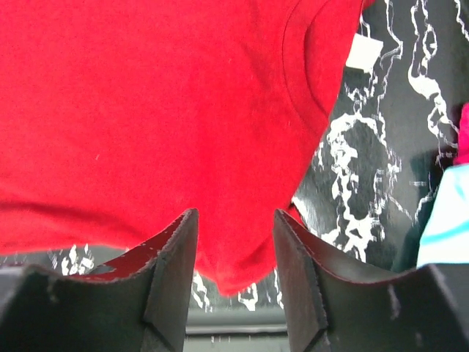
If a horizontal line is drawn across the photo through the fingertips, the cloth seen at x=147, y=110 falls above it.
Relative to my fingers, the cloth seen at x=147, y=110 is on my left.
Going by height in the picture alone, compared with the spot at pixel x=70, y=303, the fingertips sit higher.
